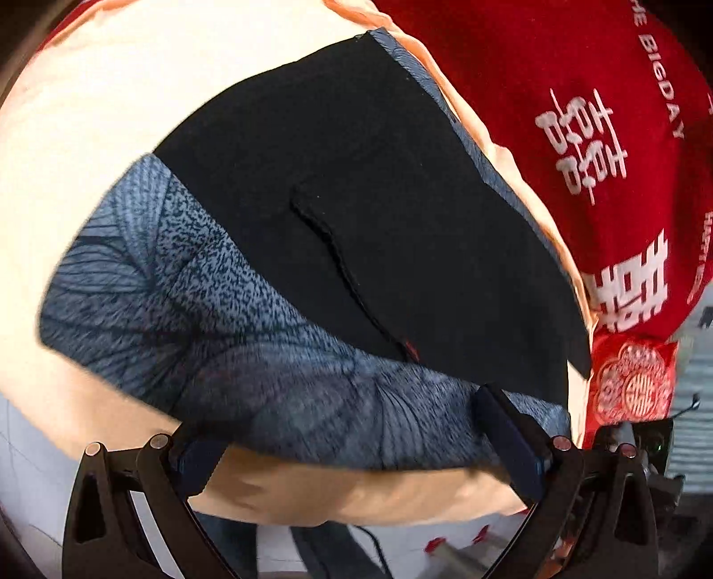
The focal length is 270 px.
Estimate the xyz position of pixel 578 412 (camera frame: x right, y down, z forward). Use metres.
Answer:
(0.535, 0.265, 0.469)

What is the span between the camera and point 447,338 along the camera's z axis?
0.176m

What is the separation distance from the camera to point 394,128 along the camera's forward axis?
0.169 meters

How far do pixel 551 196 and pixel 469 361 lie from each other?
1.170ft

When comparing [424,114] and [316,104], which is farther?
[424,114]

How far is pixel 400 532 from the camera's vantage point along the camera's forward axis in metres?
0.213

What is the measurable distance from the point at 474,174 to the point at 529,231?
0.447 ft

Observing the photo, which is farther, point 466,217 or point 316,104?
point 466,217

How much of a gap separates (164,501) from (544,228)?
52.9 cm

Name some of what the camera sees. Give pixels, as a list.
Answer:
- bed (89, 133)
- peach sheet (67, 133)

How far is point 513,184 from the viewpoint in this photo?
0.336 metres

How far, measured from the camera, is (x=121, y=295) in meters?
0.078

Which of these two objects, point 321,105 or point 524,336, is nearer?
point 321,105

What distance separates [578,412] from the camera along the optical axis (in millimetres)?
468

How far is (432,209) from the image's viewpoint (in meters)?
0.185

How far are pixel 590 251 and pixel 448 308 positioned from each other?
1.461 ft

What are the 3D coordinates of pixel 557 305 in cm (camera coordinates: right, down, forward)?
(31.3, 0.3, 34.9)

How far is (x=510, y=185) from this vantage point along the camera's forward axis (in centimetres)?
33.5
